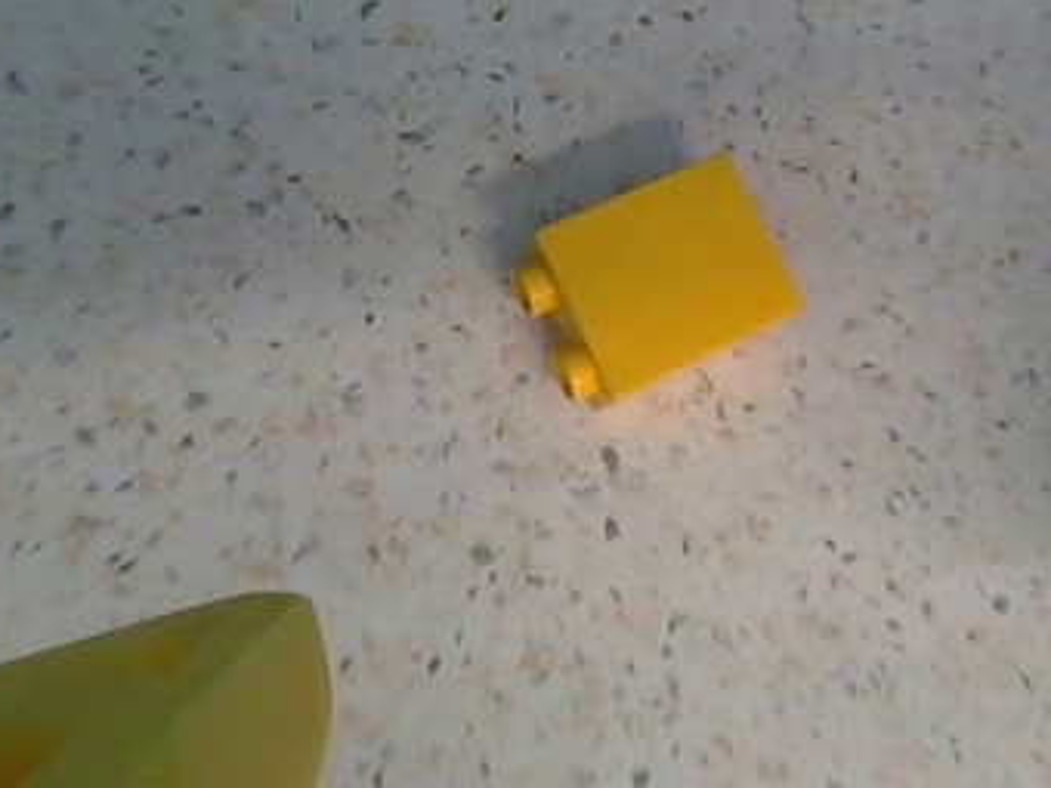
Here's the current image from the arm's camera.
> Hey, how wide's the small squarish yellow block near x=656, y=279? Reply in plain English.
Edge to edge, the small squarish yellow block near x=656, y=279 spans 1.6 inches.
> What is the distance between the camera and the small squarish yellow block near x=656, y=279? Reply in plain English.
The distance from the camera to the small squarish yellow block near x=656, y=279 is 8.0 inches.
